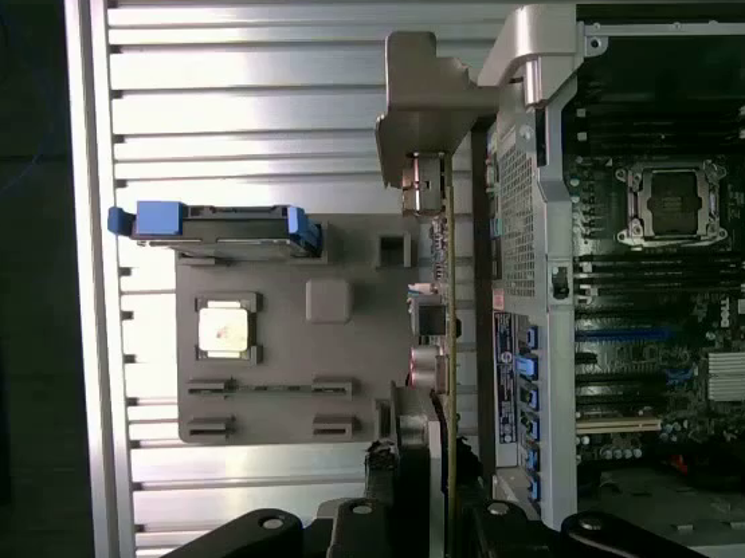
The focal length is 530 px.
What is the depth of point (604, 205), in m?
0.351
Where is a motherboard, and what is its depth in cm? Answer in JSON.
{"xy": [700, 220], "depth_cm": 35.1}
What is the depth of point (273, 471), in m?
0.371
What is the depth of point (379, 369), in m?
0.367
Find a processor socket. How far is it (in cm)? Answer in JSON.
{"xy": [673, 196], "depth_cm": 35.0}
